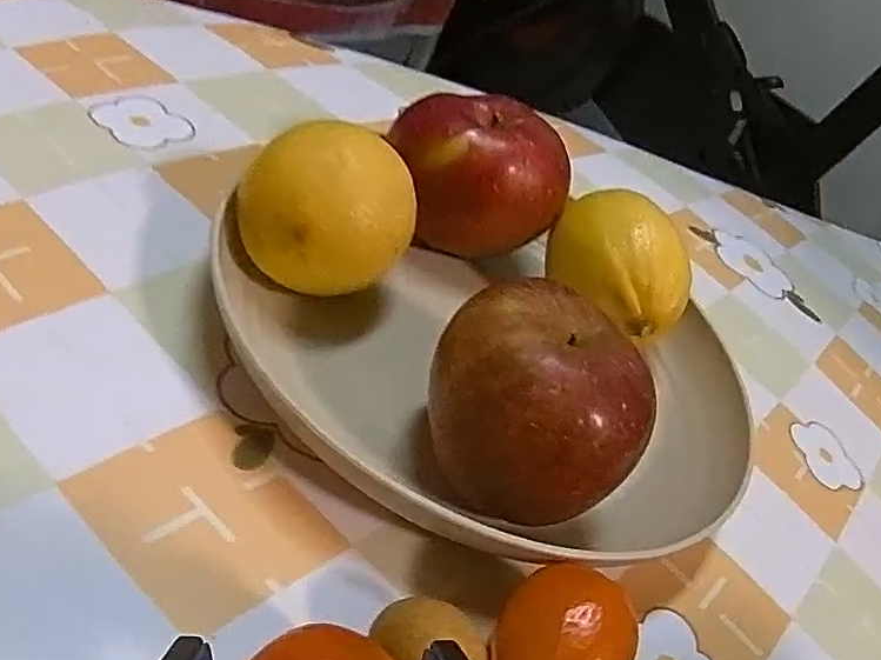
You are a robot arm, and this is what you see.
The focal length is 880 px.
Can you estimate how wide the red apple at (541, 397) actually is in centimetres? Just the number.
Answer: 6.2
Find the real distance, not the image one, between the red apple at (541, 397) and the round yellow citrus at (326, 200). Measure in centimetres. Just the number.
Answer: 8.9
Could a parallel gripper set to 3 cm close around the round yellow citrus at (326, 200)? True or false?
Answer: False.
Range to the round yellow citrus at (326, 200) in centimetres? Just the number.
Answer: 25.3
Find the distance between the exercise bike and the camera. Measure in centimetres. Just the number.
Answer: 122.0
Given the red apple at (541, 397) and the plate at (339, 371), return the one closer to the camera.
Answer: red apple
